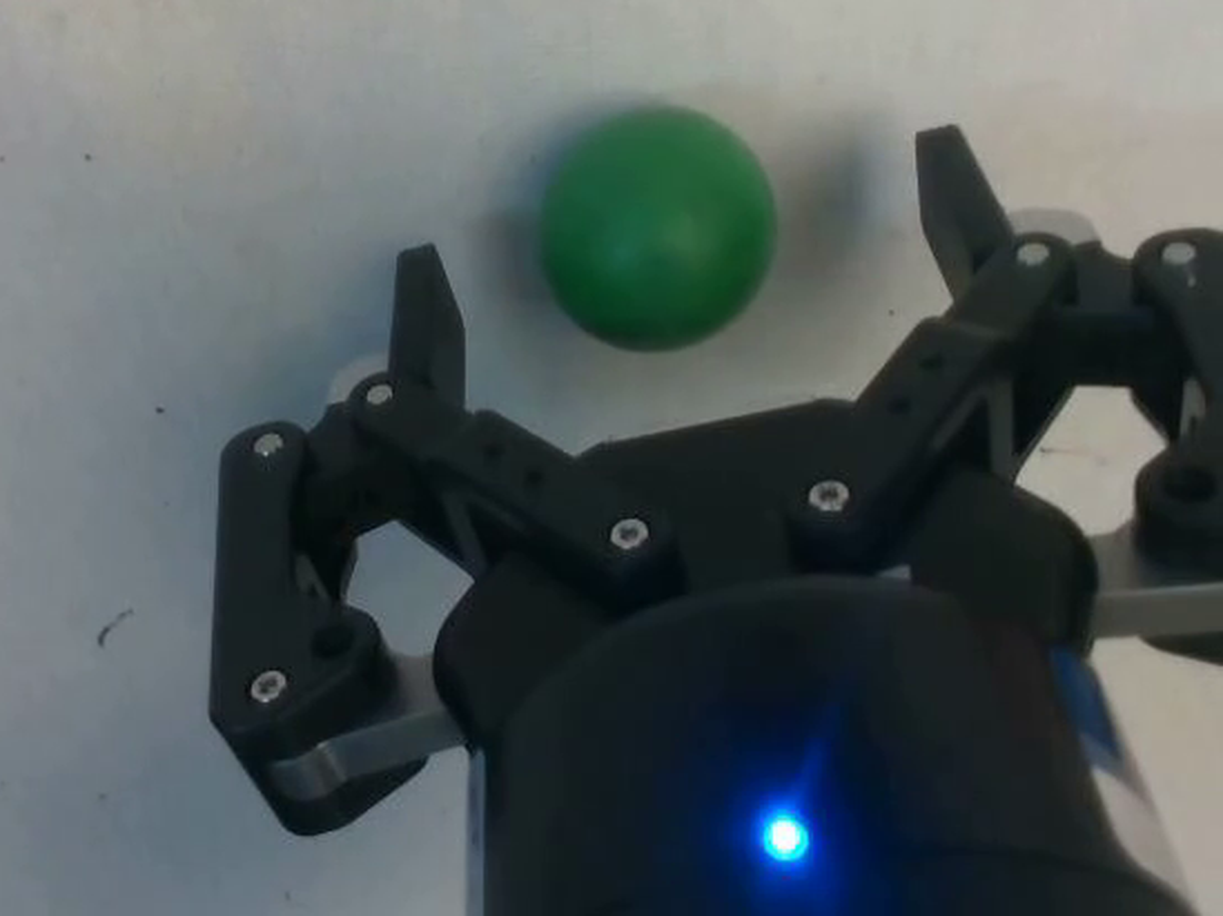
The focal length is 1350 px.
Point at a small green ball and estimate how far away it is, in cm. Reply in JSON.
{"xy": [656, 228], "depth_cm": 21.9}
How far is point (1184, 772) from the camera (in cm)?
39.8
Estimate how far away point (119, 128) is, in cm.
24.4
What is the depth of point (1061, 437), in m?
0.308
